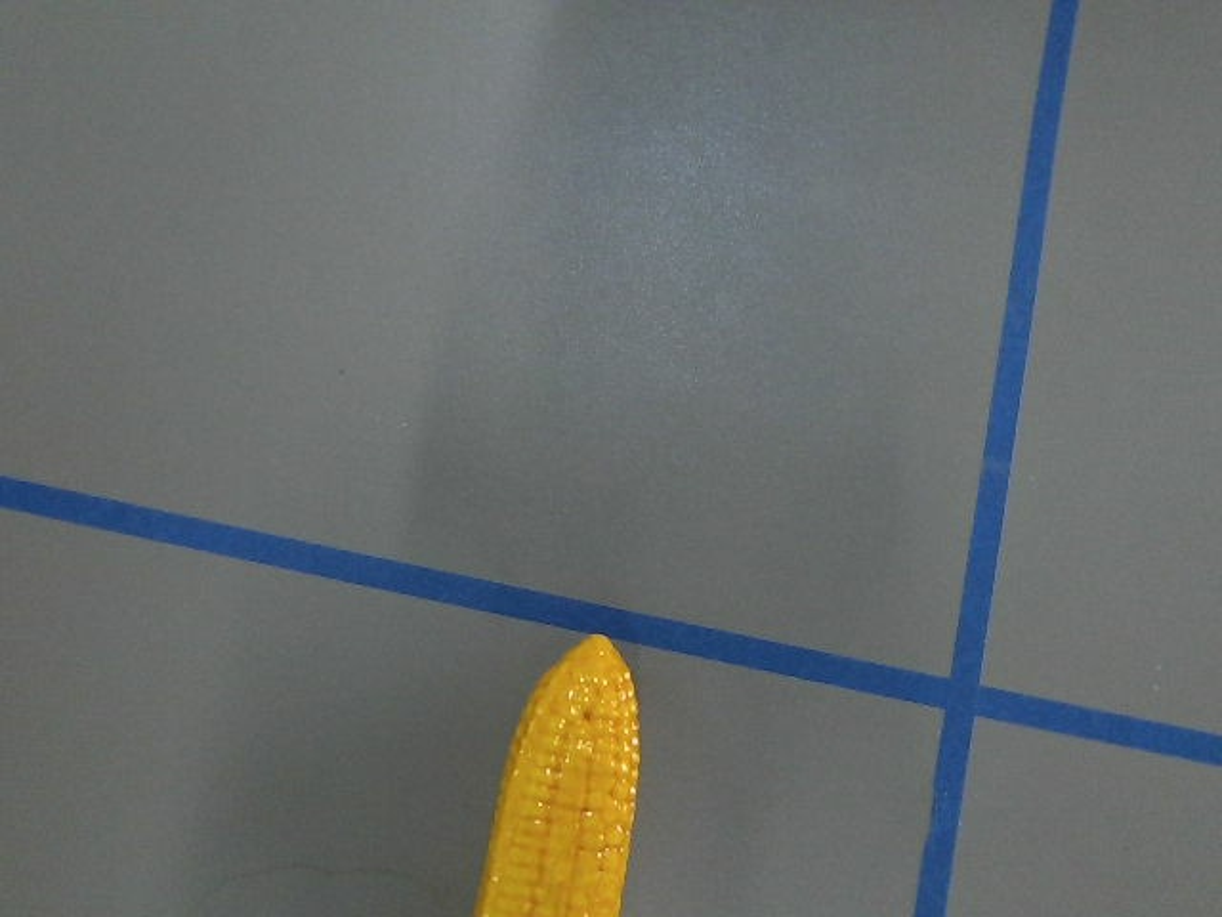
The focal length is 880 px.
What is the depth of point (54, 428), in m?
0.289
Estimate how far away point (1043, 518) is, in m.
0.298
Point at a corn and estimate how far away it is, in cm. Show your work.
Location: (562, 830)
Opposite edges: (506, 770), (634, 792)
Apparent size = sqrt((634 - 506)**2 + (792 - 770)**2) = 130 px
Physical size ~ 3.7 cm
Depth = focal length * physical size / apparent size = 880 * 3.7 / 130 = 25.0 cm
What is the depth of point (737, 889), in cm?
27.9
